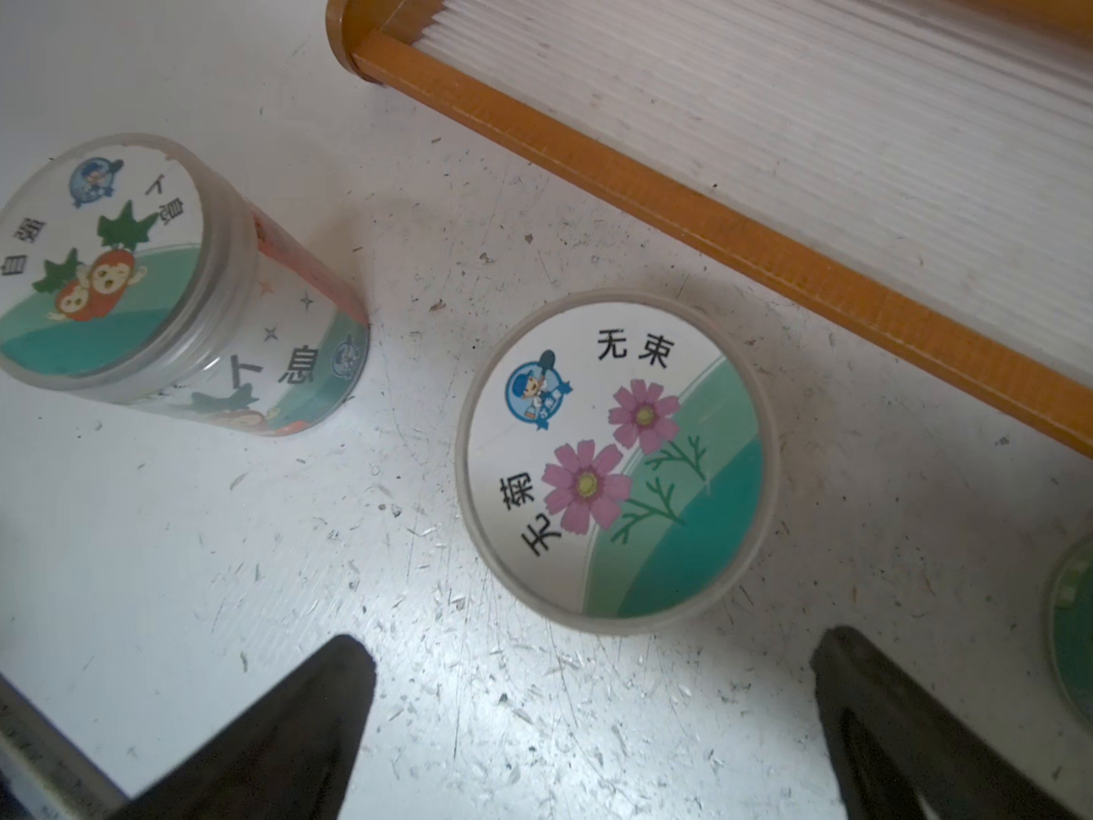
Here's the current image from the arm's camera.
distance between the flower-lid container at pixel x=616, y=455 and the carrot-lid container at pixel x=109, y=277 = 164 millimeters
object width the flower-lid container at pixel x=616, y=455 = 82 millimeters
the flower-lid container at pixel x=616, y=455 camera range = 117 millimeters
